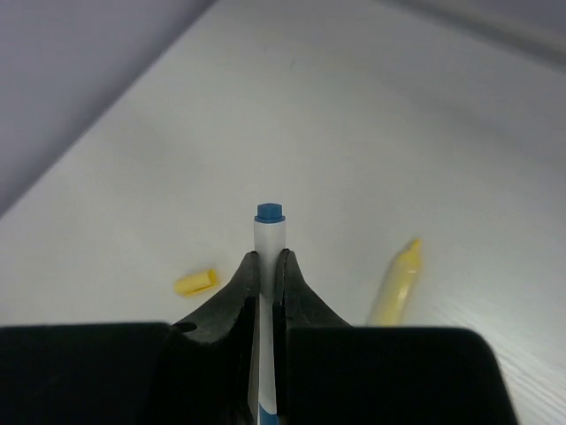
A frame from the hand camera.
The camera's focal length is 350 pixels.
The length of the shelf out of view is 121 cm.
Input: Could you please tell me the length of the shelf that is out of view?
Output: The shelf is 121 cm long.
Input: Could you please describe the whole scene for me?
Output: Two black gripper fingers hold a slim white pen-like object with a blue end. Behind it, a short yellow cap-like piece and a longer yellow marker-like object lie on a pale, slightly shiny surface. The background is somewhat blurry.
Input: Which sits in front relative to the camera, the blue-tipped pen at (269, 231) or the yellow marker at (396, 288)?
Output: The blue-tipped pen
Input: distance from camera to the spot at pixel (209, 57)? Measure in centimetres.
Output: 45.4 cm
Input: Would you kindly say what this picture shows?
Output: It shows a gripper holding a white pen-like object with a blue end above a pale surface where two yellow items lie.
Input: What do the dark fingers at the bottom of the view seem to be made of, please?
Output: They seem to be made of black plastic or rubber.
